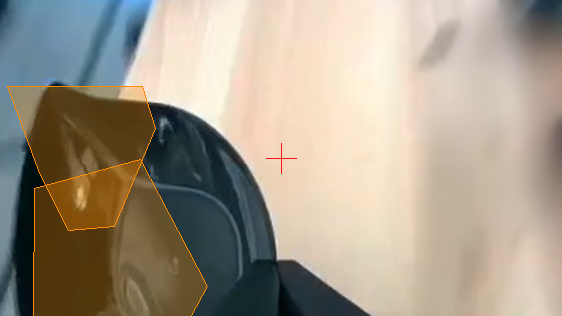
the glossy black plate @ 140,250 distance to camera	14 centimeters.
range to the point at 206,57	31 centimeters.
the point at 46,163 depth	15 centimeters.
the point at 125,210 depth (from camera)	14 centimeters.
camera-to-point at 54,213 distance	15 centimeters.
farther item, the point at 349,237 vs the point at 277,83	The point at 277,83.
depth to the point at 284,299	9 centimeters.
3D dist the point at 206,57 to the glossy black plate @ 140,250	19 centimeters.
